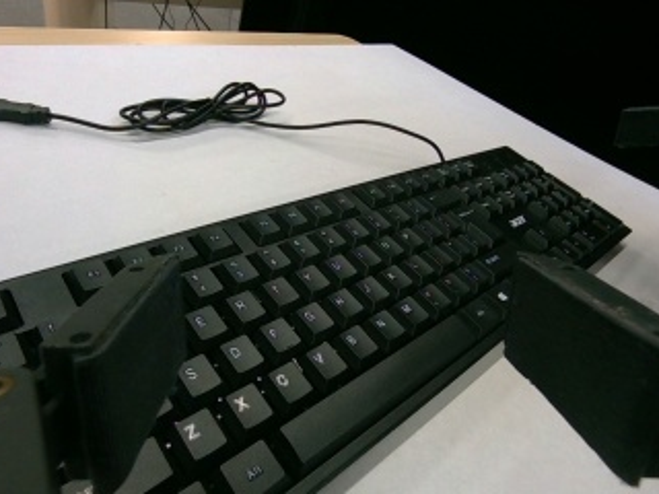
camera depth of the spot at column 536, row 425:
213 millimeters
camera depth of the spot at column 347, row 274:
221 millimeters
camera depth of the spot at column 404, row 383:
186 millimeters
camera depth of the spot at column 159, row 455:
136 millimeters
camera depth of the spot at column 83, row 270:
176 millimeters
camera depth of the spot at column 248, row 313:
185 millimeters
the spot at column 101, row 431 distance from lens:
61 millimeters
